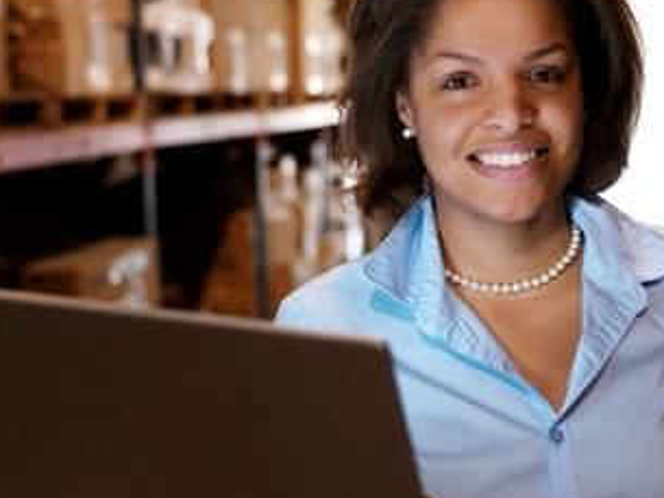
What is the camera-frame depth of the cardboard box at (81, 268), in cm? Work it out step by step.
Opposite edges: (21, 271), (158, 271)
True size across the line of sight: about 35.8 cm
Apparent size = 158 - 21 = 137 px
Focal length: about 1590 px
Depth = focal length * true size / apparent size = 1590 * 35.8 / 137 = 415.5 cm
